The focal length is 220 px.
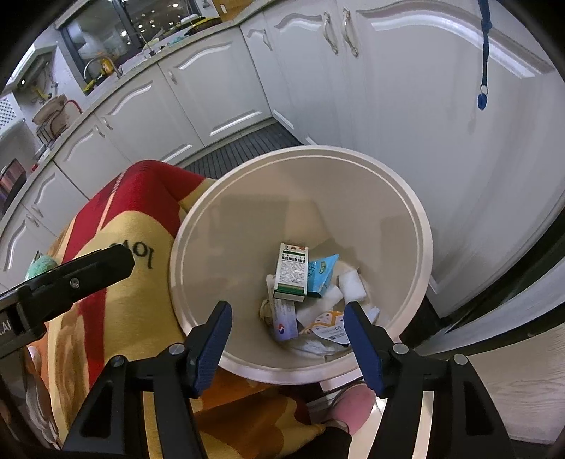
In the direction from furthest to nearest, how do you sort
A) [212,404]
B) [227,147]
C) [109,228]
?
[227,147] > [109,228] > [212,404]

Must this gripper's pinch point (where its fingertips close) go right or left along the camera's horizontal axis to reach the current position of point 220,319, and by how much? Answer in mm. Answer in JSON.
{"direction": "left", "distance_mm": 32}

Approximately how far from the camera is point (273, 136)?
1.13 meters

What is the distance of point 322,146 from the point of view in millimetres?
251

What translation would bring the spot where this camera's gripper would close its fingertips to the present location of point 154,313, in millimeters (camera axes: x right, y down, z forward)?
(-106, 14, 19)

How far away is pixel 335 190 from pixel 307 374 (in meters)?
0.23

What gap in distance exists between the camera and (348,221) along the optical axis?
322 mm

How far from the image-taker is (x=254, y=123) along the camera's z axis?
1.18 metres

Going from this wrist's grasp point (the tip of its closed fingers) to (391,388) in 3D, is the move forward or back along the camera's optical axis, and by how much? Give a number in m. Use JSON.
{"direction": "back", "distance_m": 0.071}

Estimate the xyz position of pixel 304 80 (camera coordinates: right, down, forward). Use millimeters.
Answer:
(64, -534, 527)

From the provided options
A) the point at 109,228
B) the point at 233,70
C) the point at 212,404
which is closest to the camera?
the point at 212,404

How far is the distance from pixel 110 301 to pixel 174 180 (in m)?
0.23

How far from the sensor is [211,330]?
0.09 meters

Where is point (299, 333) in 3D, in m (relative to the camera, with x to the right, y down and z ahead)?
(0.025, 0.138, 0.344)

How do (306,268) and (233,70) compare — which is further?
(233,70)

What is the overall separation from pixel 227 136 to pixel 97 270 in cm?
136.0

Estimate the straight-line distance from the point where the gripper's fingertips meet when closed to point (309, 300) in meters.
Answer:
0.23

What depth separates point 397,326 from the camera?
129 millimetres

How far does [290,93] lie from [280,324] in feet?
2.72

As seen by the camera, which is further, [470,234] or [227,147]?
[227,147]

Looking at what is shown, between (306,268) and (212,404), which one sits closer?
(212,404)

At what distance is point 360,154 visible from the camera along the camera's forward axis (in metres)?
0.23

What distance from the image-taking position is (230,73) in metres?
0.88

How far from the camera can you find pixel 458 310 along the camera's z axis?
419mm

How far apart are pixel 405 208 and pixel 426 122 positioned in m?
0.19

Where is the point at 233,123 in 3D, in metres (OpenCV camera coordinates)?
(-0.307, -0.777, 1.138)

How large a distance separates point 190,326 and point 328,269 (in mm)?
245
